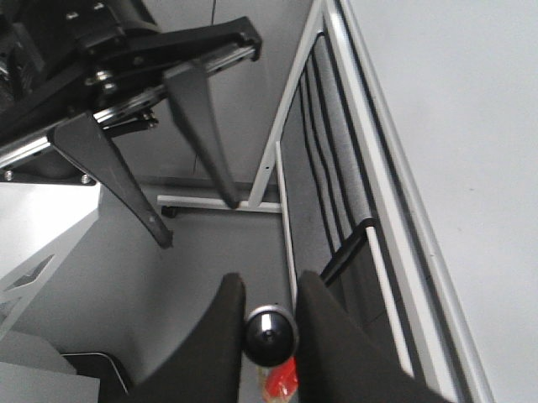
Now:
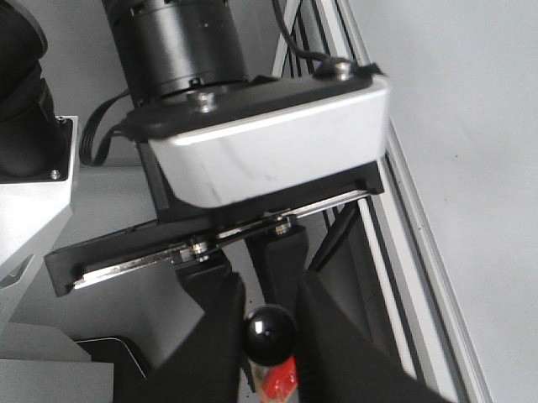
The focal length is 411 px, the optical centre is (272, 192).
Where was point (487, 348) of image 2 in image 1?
[495, 370]
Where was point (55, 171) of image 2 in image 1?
[85, 176]
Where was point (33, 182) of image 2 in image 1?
[63, 184]
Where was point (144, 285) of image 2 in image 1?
[133, 301]
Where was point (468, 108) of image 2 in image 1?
[485, 146]
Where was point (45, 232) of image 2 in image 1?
[69, 234]
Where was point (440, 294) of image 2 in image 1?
[450, 317]
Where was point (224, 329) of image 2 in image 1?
on the gripper
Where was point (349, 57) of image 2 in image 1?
[364, 93]
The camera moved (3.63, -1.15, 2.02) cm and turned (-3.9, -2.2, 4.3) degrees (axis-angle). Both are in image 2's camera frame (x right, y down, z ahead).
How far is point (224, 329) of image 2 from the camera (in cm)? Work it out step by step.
Match in image 1: it moves with the camera, so can't triangulate
Depth by eye ≈ 8.3 cm
